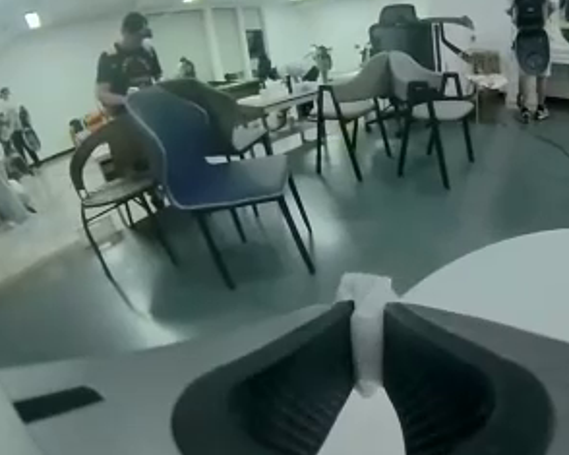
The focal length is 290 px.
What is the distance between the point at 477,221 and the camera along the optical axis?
1278 millimetres

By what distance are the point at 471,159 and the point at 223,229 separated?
1.737 metres

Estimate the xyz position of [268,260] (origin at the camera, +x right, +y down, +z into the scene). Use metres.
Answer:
(-0.079, 0.156, 1.451)

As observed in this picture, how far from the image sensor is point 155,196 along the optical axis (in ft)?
7.259

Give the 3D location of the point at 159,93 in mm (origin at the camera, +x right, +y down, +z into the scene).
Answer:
(-537, -518, 1139)

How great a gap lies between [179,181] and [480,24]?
3.954 m

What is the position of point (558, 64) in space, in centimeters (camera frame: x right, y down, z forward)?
(320.2, -184.6, 212.9)

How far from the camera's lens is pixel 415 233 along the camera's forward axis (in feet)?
4.392

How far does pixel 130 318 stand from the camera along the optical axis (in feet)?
4.324

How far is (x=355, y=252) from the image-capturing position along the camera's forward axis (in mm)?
1345

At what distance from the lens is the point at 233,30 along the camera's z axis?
4.768 metres

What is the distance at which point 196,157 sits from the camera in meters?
1.332

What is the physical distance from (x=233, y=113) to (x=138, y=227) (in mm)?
1093

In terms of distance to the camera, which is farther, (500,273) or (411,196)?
(411,196)

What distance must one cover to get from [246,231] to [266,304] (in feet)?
1.878

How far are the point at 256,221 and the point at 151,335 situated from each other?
32.36 inches

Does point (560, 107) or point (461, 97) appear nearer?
point (461, 97)

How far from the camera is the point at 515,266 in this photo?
0.228 meters

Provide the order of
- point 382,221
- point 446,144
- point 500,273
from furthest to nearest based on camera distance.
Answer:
point 446,144
point 382,221
point 500,273

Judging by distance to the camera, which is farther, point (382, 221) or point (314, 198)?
point (314, 198)

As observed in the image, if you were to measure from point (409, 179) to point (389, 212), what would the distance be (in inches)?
16.15

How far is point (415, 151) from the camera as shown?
2.103 metres

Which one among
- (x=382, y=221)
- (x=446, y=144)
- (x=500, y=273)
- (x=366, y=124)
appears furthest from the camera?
(x=366, y=124)
